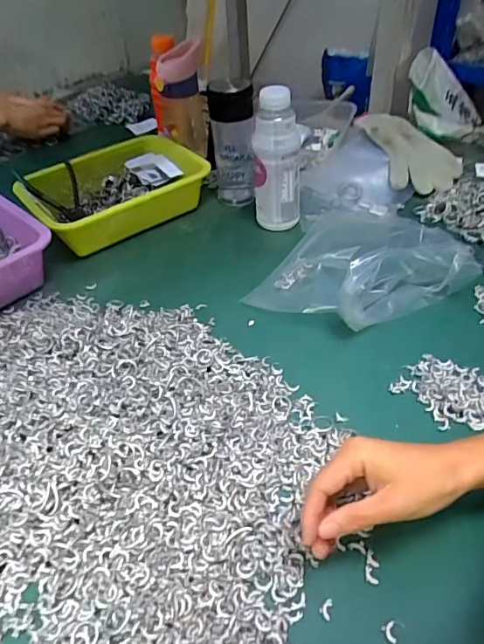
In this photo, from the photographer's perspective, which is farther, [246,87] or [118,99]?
[118,99]

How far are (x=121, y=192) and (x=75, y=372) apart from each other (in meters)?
0.417

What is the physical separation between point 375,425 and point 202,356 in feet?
0.643

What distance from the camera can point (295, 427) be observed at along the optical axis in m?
0.489

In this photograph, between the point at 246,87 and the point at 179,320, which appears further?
the point at 246,87

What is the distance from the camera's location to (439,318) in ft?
1.940

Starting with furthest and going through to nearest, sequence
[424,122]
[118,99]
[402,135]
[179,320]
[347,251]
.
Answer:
[424,122] → [118,99] → [402,135] → [347,251] → [179,320]

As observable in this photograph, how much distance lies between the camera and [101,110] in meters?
1.126

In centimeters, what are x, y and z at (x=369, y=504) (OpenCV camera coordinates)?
(8.8, 12.6, 34.2)

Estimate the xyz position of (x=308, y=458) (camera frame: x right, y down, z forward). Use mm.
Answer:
(62, 127, 461)

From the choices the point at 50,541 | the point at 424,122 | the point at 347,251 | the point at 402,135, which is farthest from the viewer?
the point at 424,122

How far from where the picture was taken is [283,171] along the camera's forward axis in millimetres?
692

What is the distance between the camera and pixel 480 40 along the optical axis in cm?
168.4

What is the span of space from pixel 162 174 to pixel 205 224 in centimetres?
12.8

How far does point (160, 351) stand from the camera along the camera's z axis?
0.552 metres

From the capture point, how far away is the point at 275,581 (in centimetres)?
38.7

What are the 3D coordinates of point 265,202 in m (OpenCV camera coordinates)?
(0.034, -0.175, 0.731)

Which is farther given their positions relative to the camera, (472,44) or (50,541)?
(472,44)

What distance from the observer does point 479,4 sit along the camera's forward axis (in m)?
1.733

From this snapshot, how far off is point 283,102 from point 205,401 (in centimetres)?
40.6

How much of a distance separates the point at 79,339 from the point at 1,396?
9.9cm

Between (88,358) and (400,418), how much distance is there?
329mm

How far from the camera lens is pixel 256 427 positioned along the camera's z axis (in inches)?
19.15
